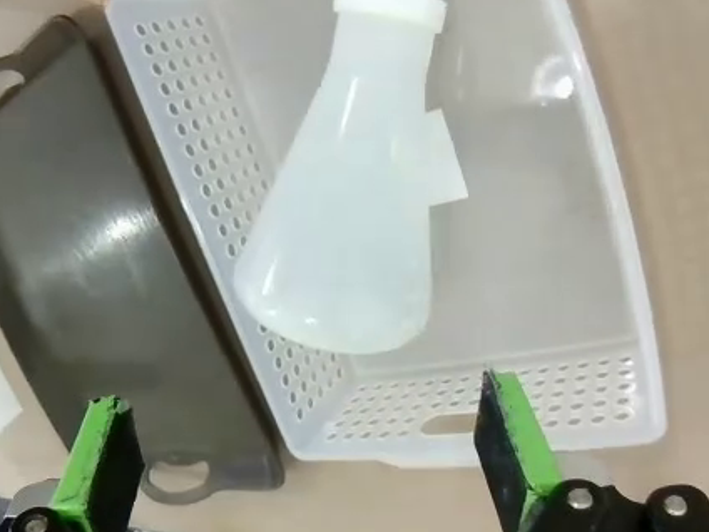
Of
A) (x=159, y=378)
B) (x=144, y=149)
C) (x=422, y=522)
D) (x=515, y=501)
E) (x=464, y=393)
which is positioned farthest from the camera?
(x=159, y=378)

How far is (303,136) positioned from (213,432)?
305 millimetres

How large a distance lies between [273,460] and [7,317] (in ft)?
1.019

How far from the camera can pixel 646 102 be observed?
270 mm

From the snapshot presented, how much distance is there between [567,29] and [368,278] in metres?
0.149

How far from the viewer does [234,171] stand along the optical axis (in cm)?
34.4

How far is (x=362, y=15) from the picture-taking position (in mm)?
264

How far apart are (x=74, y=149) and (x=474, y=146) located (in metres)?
0.309

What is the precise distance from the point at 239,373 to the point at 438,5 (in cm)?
30.3

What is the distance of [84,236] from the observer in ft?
1.533

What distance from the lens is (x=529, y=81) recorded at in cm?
29.0

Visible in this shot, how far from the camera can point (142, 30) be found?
30.0 cm

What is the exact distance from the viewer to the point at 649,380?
9.93 inches

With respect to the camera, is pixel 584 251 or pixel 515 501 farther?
pixel 584 251

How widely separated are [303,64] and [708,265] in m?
0.251

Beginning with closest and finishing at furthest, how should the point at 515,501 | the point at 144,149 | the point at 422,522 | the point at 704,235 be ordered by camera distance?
the point at 515,501, the point at 704,235, the point at 144,149, the point at 422,522

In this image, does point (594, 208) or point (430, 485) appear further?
point (430, 485)

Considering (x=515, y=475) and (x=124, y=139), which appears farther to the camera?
(x=124, y=139)

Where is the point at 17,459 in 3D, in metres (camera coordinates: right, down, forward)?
(-0.454, 0.267, 0.707)

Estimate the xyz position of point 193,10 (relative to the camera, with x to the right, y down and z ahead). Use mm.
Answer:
(-94, -153, 332)

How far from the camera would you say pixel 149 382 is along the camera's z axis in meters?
0.506

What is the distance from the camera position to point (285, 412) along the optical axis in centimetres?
35.3

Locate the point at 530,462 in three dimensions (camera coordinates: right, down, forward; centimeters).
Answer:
(3.3, 3.6, 10.4)
